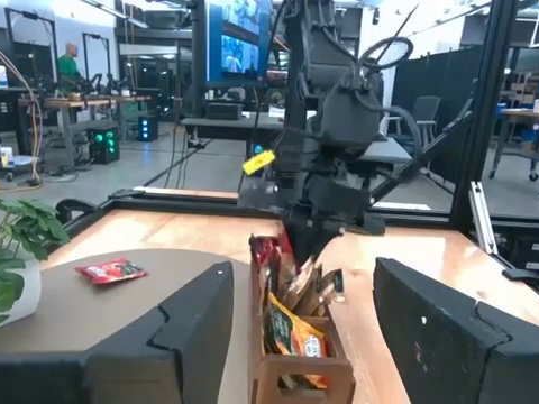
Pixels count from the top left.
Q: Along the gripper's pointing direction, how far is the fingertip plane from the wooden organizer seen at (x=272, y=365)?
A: I'd say 0.109 m.
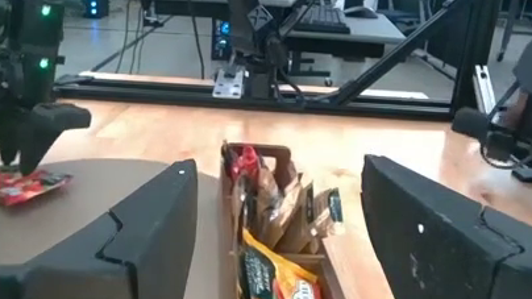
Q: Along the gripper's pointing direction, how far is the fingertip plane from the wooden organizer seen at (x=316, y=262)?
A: I'd say 0.153 m.
